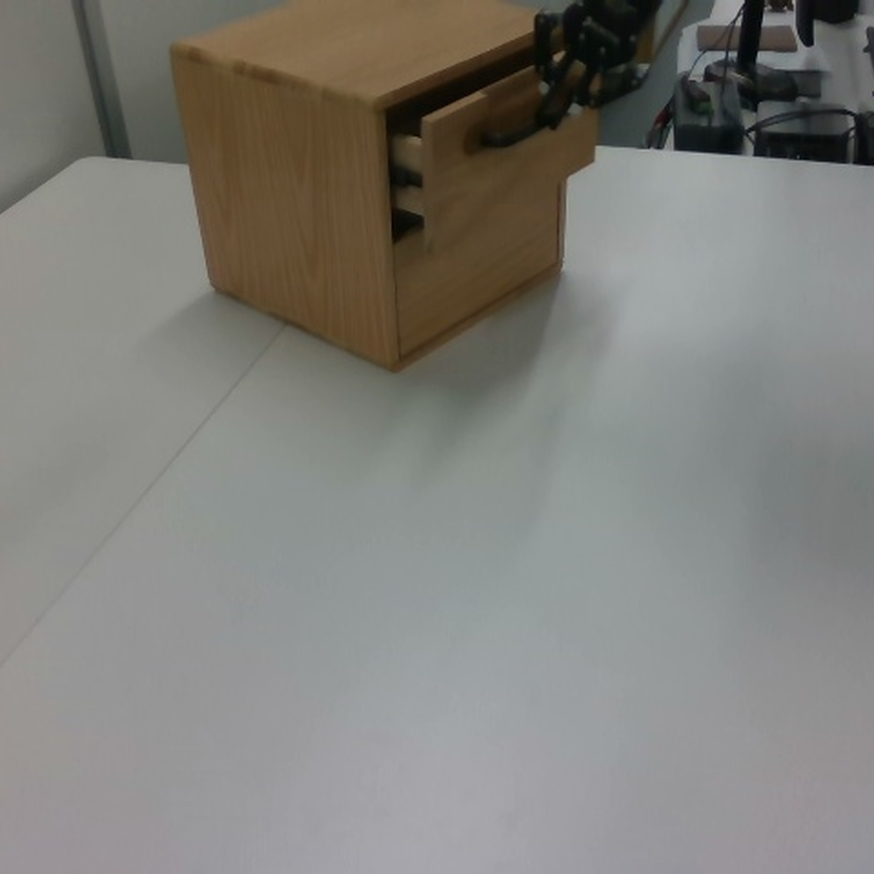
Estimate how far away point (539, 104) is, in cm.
119.3
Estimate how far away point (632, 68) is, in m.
1.137
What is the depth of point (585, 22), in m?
1.125
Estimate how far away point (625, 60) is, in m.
1.130
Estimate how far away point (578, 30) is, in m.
1.131
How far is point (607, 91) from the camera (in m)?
1.152
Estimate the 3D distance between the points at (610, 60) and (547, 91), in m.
0.077
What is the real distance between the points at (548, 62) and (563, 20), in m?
0.050
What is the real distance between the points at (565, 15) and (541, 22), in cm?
2.5
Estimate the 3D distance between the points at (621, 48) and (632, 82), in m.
0.036
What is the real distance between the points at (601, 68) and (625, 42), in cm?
3.5
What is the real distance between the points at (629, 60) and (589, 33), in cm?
4.9
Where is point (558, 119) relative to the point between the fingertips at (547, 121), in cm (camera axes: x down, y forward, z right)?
0.3, -1.7, 0.9
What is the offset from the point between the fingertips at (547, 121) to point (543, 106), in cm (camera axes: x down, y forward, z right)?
-1.0, -1.9, -0.7
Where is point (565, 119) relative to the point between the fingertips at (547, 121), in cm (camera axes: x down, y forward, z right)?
0.3, -1.6, 1.7
